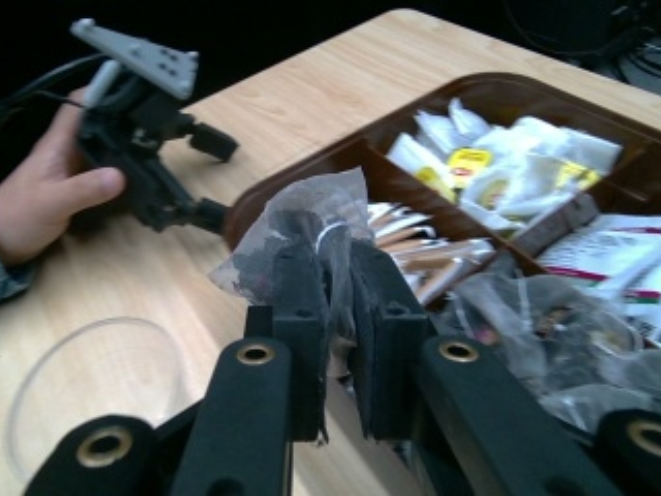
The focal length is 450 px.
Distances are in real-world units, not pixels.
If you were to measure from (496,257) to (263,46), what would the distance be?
54.1 cm

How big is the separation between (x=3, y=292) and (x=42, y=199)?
0.256ft

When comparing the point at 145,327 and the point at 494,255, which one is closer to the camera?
the point at 494,255

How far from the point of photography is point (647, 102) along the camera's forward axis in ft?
1.350

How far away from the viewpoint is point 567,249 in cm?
28.4

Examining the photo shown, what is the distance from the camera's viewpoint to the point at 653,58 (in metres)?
1.589

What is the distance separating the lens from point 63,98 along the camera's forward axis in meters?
0.281

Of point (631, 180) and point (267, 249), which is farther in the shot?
point (631, 180)

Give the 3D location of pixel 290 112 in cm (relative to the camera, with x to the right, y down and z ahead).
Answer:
(-4.1, -13.6, 44.8)

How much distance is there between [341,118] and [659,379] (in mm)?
320

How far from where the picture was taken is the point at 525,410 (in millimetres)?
59

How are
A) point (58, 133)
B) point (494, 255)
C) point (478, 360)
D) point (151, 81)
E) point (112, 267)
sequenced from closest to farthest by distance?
point (478, 360) → point (494, 255) → point (151, 81) → point (58, 133) → point (112, 267)

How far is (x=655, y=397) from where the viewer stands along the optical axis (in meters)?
0.195

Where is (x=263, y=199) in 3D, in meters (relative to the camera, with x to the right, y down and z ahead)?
(-0.044, -0.031, 0.286)

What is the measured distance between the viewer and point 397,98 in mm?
447

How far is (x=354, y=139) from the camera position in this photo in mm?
314

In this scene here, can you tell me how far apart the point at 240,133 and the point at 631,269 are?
331 millimetres

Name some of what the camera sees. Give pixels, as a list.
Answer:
- see-through tea bag (298, 220)
